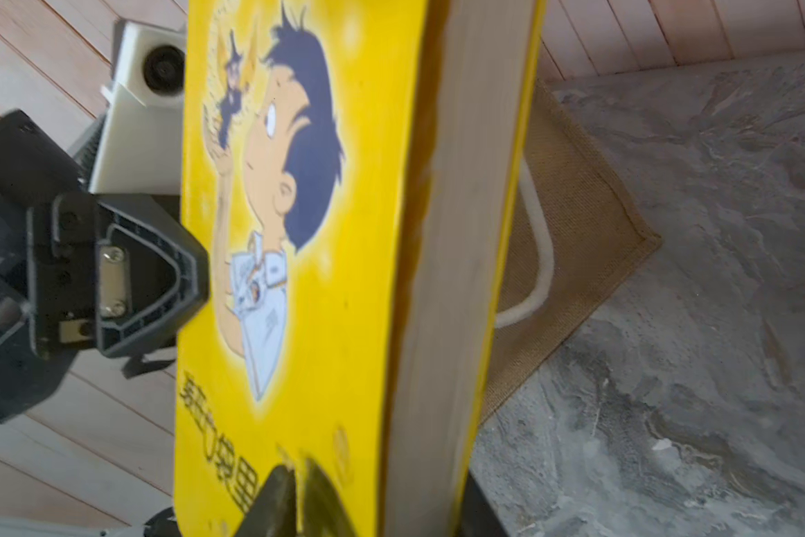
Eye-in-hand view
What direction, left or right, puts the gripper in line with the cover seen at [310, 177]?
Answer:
Going by the photo, left.
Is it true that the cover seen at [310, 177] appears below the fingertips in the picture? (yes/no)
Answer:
No.
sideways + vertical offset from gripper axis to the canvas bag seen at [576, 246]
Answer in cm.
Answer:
Go 18.4 centimeters to the right and 11.8 centimeters down.
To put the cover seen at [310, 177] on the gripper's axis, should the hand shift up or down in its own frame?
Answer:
To aim directly at the cover seen at [310, 177], the end effector must shift, in its own frame, up.
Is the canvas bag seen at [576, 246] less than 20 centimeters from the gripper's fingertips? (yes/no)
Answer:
no
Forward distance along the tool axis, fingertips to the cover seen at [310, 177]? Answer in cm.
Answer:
Roughly 3.1 centimeters.
